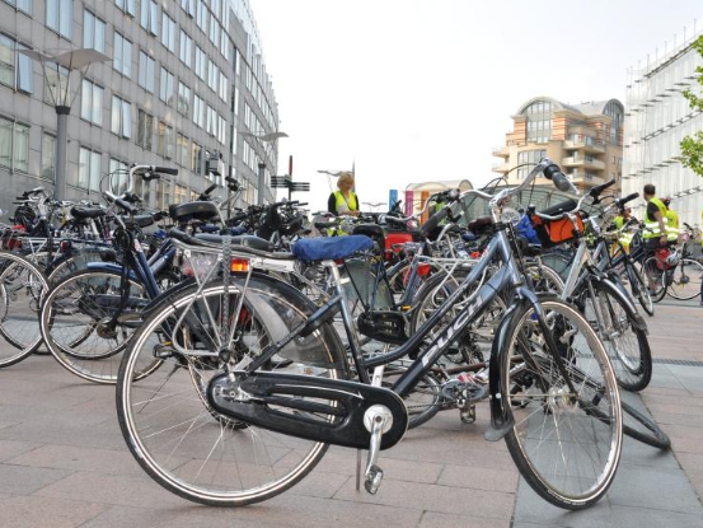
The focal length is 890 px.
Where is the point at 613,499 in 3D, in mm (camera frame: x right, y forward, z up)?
(971, 3318, -872)

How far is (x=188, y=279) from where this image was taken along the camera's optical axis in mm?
4149

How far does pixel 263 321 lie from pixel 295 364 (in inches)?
7.5

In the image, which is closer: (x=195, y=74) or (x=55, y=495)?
(x=55, y=495)

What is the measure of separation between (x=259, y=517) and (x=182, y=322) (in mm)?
734

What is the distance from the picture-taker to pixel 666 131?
60451 millimetres

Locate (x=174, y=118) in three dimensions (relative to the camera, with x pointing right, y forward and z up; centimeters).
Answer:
(-910, 4574, 746)

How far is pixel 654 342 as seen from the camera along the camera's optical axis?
8.61 metres

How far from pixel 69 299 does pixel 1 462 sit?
1959 millimetres

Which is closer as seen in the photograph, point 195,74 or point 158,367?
point 158,367

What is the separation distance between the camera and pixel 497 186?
14.6 feet

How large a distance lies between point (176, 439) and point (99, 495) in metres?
0.35

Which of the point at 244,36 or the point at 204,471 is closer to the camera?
the point at 204,471

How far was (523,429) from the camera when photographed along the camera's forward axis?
3078 mm

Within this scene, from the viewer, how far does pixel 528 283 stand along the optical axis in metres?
3.49

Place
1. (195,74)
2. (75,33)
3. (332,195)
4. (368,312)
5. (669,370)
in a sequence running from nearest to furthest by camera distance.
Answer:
(368,312) < (669,370) < (332,195) < (75,33) < (195,74)

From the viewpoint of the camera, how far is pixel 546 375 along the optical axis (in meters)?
3.38

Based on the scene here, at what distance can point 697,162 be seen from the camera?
30.6 metres

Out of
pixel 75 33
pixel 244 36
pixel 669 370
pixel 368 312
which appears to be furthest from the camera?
pixel 244 36

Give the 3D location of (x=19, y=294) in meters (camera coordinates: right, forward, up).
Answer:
(-2.18, 5.81, -0.20)

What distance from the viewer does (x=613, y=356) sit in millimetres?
5525

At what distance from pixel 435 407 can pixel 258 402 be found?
97cm

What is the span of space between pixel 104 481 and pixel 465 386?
4.81ft
